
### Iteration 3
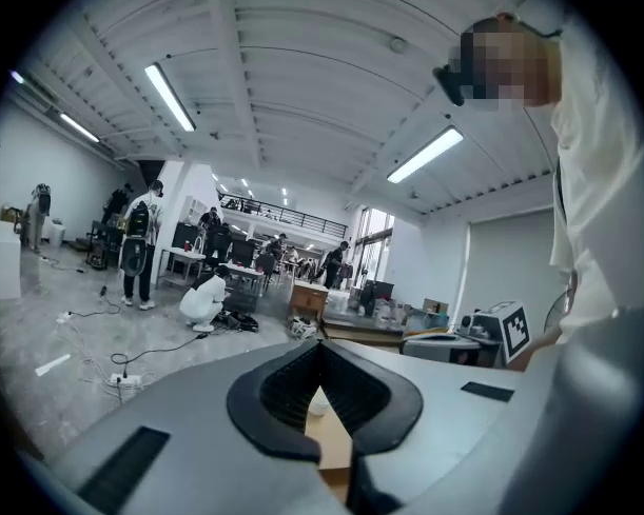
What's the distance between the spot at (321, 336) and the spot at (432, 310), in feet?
7.9 feet
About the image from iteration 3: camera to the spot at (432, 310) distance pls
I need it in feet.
9.5 feet
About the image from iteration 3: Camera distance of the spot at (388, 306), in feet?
11.5 feet

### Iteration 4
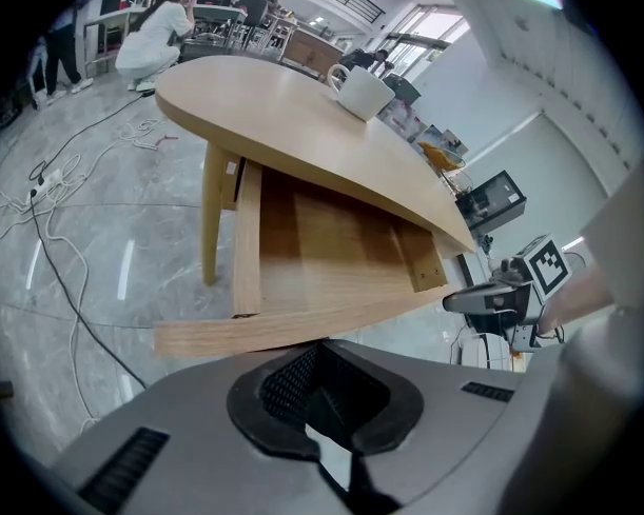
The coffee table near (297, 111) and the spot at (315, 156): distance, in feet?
0.3 feet
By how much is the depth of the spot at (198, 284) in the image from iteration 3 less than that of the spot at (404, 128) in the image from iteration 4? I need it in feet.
2.2 feet
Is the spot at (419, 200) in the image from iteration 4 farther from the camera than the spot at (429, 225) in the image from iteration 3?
No
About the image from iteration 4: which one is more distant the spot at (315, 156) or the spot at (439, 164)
The spot at (439, 164)
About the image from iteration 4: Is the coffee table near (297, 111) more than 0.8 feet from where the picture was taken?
No
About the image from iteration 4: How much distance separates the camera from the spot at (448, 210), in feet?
1.2 feet
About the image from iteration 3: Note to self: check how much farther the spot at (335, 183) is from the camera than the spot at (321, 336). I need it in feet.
2.3 feet
